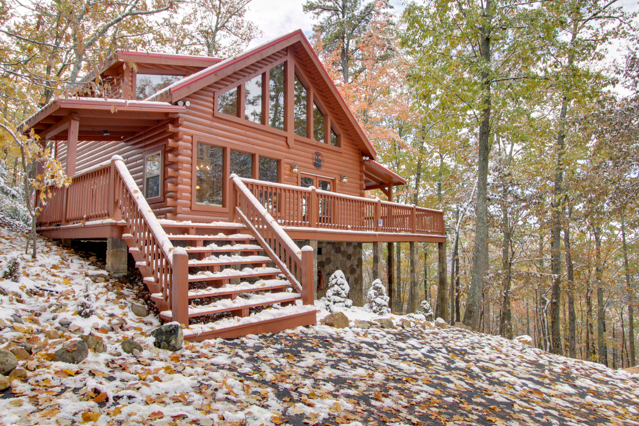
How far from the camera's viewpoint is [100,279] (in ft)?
19.5

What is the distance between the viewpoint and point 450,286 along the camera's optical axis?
2159 centimetres

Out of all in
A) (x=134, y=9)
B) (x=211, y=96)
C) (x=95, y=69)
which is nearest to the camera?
(x=95, y=69)

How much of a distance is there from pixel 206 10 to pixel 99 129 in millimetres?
14724

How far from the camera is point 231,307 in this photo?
519 centimetres

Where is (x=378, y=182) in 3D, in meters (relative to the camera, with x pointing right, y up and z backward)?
(2.87, 1.51, -17.14)

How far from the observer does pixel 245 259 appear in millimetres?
6254

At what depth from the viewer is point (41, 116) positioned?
8500mm

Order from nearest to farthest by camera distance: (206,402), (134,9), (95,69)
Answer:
1. (206,402)
2. (95,69)
3. (134,9)

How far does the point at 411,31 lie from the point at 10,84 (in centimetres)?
1192

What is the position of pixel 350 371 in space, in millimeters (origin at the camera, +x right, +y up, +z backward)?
(371, -1911, -4223)

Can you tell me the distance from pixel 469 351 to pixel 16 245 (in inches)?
370

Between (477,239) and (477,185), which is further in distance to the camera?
(477,185)

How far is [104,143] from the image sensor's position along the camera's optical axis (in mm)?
11984

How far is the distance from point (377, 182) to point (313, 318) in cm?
1198

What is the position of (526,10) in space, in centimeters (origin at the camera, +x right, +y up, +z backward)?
(669, 654, -1132)

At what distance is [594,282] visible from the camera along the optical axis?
17.1 m

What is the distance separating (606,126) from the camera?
1090 cm

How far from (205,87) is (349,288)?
6.74 m

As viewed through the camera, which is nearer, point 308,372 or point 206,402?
point 206,402

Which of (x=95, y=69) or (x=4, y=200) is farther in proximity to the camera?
(x=4, y=200)

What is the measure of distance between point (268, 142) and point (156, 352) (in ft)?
26.2

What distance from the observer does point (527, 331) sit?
31016 mm
